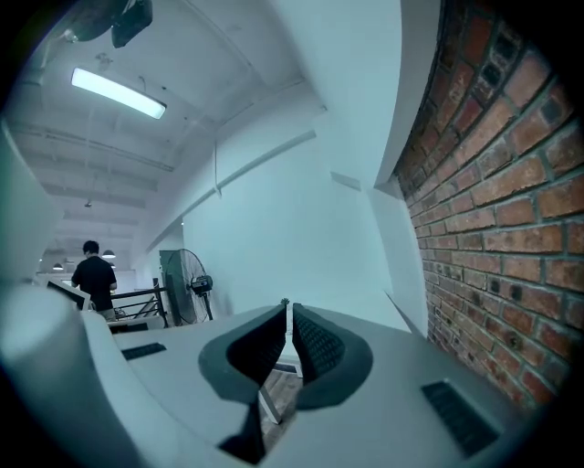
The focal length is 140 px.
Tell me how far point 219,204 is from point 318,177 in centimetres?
114.1

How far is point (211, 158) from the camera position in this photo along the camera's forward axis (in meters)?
1.55

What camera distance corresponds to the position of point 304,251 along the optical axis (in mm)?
1037

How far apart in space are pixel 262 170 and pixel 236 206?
44.3 centimetres

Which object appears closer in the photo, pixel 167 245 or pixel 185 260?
pixel 185 260

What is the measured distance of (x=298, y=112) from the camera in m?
1.08

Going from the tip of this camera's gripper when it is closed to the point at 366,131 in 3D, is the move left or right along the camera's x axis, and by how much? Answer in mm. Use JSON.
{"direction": "right", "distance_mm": 336}

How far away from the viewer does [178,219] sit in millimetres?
1887

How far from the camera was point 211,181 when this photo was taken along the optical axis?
1487mm

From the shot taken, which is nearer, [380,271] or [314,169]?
[380,271]

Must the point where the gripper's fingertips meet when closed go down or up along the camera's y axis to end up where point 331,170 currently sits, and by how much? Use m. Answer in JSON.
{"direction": "up", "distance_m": 0.482}

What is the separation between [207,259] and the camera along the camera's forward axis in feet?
4.91

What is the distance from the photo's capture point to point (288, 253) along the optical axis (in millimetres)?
1087

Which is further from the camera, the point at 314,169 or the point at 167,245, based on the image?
the point at 167,245

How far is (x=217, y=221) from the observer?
4.783ft

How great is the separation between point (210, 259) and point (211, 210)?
58.1cm

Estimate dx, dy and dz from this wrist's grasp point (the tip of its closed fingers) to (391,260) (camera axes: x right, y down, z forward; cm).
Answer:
(56.0, 8.6, 56.6)

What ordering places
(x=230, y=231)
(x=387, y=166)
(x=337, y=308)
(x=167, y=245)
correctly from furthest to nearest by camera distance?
(x=167, y=245) → (x=230, y=231) → (x=337, y=308) → (x=387, y=166)

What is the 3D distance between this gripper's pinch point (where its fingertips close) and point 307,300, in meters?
1.00

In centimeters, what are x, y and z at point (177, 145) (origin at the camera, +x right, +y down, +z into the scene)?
(-192.1, -149.6, 166.5)

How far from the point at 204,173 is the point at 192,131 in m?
0.81

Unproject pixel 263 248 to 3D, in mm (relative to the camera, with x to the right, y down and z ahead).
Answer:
(-254, 113, 1185)

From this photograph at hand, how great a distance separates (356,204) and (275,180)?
719mm

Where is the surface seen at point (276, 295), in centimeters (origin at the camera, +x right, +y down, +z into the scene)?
(-13.0, 50.8, 110.2)

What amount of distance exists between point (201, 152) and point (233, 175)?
102.0cm

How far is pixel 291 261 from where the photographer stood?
1073 mm

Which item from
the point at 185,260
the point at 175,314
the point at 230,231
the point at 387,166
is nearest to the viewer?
the point at 387,166
